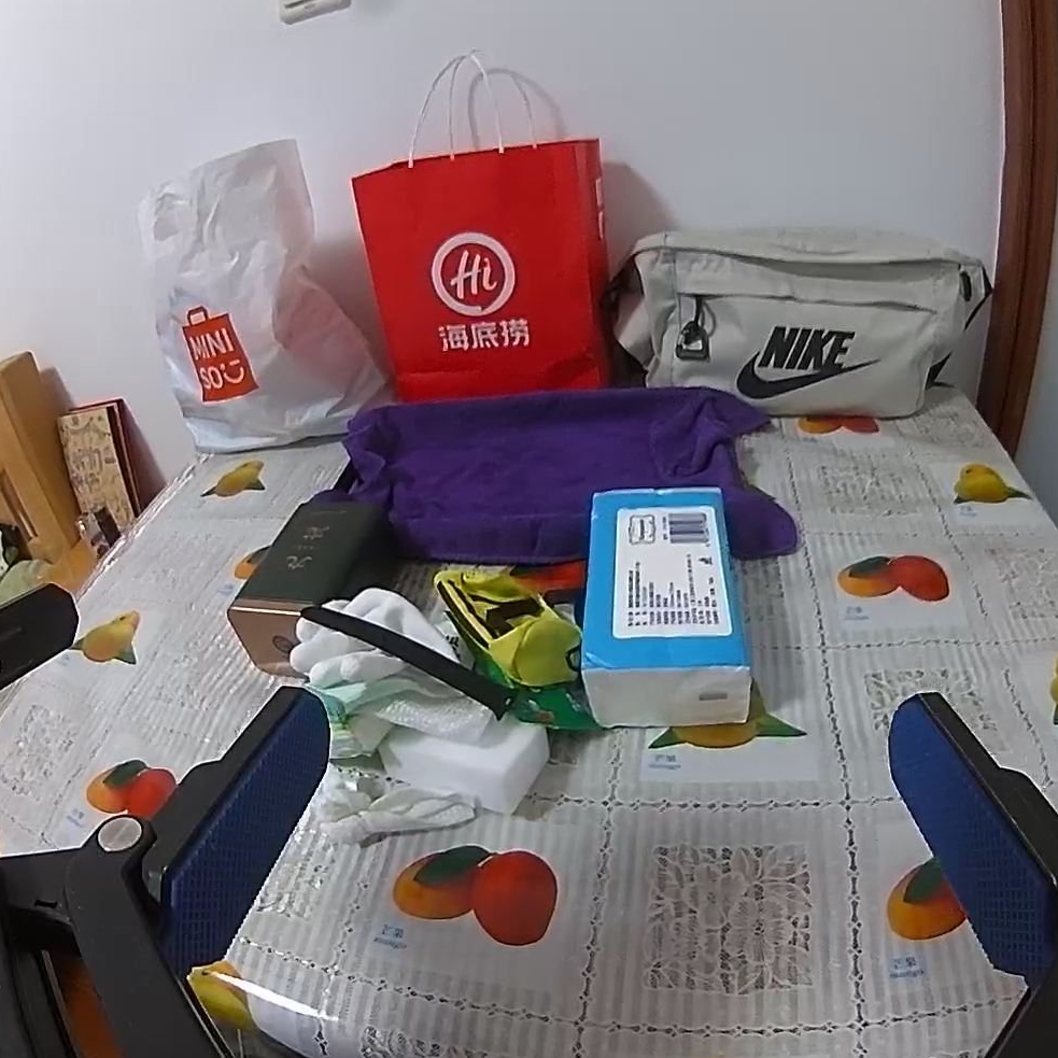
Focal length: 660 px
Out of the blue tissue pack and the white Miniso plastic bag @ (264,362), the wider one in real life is the white Miniso plastic bag.
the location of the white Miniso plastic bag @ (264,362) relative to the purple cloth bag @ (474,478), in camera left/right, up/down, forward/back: 22.4 cm to the left, 11.9 cm up and 0.0 cm back
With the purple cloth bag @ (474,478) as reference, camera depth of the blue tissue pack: closer.
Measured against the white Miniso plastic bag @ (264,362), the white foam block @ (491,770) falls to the right in the image.
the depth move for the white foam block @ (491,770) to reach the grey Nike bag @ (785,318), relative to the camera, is farther
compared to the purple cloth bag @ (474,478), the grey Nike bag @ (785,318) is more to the right in this shot.
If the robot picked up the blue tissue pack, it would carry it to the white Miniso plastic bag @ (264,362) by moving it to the left in the frame.
